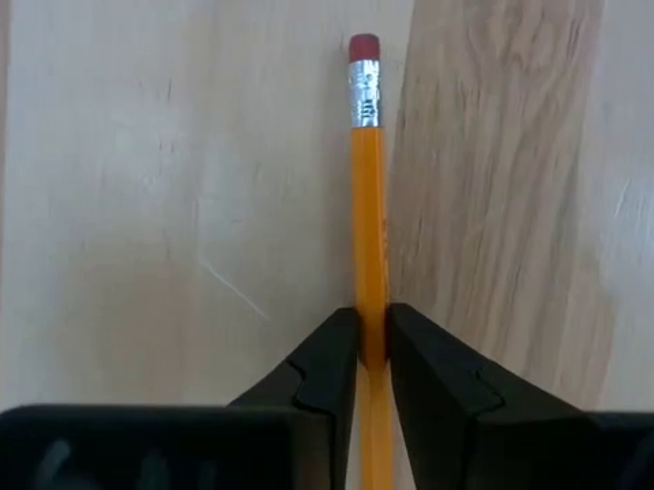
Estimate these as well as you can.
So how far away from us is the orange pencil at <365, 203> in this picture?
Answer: 93 millimetres.
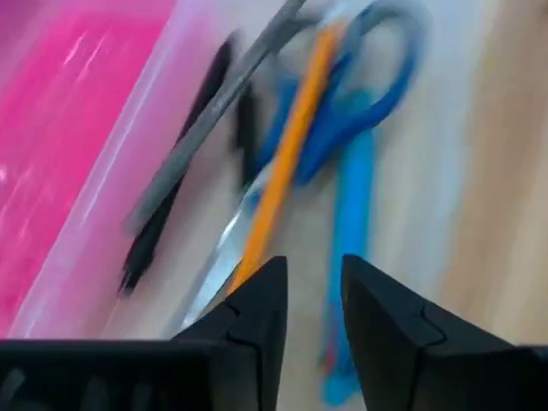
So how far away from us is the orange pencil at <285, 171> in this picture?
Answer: 148 millimetres.
